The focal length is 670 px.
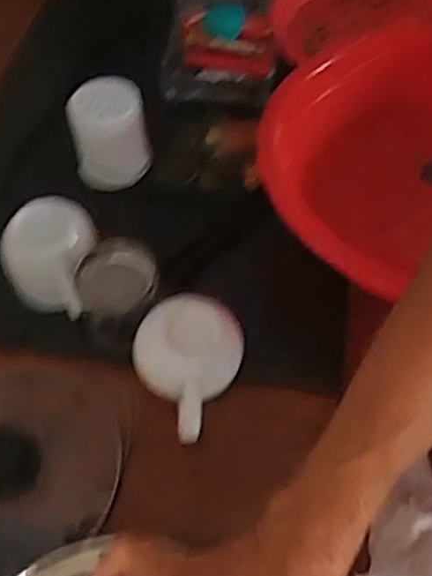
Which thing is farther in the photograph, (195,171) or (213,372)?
(195,171)

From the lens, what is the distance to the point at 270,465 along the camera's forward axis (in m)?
0.505

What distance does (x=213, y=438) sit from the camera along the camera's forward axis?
50.2 cm

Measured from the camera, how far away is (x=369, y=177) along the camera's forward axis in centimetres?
61.1

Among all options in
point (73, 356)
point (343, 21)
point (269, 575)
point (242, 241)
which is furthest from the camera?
point (343, 21)

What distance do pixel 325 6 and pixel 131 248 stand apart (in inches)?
17.78

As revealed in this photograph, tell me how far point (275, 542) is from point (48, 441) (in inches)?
9.01

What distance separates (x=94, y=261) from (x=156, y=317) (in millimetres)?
66

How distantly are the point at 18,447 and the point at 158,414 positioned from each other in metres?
0.099

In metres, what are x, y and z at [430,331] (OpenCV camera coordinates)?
(0.112, 0.023, 0.343)

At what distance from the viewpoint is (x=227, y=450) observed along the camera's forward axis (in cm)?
50.3

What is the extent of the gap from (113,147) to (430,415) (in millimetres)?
383

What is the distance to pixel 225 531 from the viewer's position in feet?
1.623

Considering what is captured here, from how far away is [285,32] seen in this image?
731 millimetres

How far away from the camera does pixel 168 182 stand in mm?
634

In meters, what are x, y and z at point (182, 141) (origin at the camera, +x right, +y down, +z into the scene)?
(-0.033, -0.144, 0.651)

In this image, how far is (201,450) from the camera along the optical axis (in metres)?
0.500

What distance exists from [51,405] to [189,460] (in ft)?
0.368

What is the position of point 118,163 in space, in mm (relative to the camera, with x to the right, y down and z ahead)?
(-91, -117, 625)

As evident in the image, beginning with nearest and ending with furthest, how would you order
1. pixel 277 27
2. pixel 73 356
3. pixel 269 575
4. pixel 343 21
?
pixel 269 575
pixel 73 356
pixel 277 27
pixel 343 21

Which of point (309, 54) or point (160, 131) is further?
point (309, 54)

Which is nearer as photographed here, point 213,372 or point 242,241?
point 213,372

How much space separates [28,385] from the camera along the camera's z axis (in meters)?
0.524
